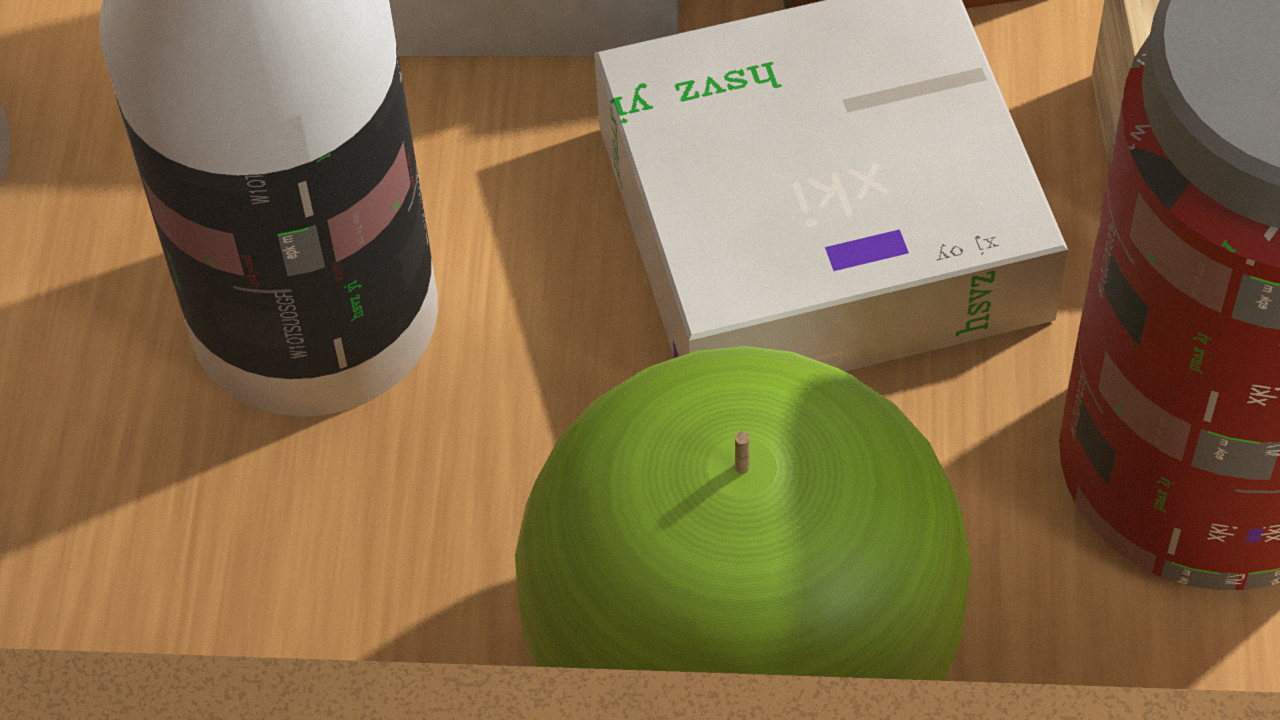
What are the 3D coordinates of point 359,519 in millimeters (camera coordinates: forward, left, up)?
(573, 58, -33)

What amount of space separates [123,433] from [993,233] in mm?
186

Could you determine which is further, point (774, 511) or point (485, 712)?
point (774, 511)

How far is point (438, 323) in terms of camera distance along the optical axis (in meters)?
0.598

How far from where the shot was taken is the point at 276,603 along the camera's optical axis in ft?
1.848

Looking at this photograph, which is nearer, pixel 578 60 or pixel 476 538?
pixel 476 538

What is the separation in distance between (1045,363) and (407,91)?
15.7 centimetres

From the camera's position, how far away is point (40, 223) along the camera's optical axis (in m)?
0.616

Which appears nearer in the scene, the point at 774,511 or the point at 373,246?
the point at 774,511

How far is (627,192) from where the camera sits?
60.2cm

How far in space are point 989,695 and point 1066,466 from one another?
153 millimetres

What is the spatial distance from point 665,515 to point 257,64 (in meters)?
0.108

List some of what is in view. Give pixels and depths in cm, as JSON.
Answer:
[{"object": "box", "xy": [829, 183], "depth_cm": 58.0}]

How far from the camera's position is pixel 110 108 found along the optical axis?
2.074 feet

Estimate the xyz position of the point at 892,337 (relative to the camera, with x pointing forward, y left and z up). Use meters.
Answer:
(0.581, -0.053, 0.005)

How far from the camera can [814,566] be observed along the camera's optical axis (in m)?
0.481

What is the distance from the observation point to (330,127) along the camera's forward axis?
0.511 m

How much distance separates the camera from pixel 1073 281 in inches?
23.59
